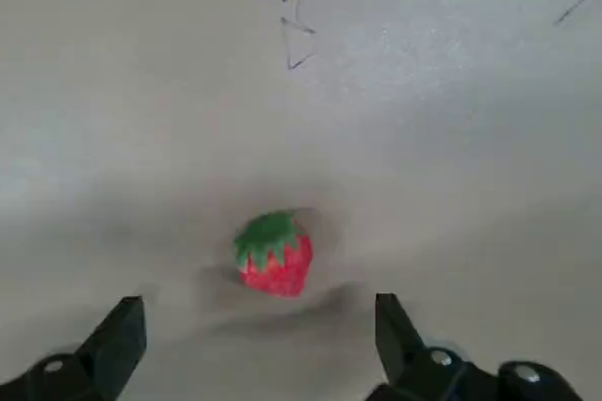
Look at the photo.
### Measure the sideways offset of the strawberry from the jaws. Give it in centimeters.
right: 0.4

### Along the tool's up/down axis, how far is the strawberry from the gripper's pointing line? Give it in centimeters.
up: 2.1

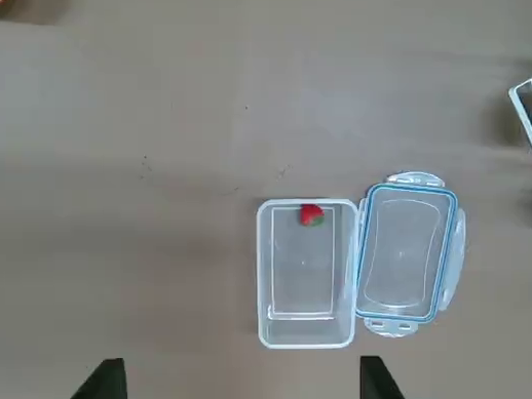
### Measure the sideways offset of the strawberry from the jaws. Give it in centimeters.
right: 6.6

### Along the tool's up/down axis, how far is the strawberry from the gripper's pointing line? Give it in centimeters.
up: 1.6

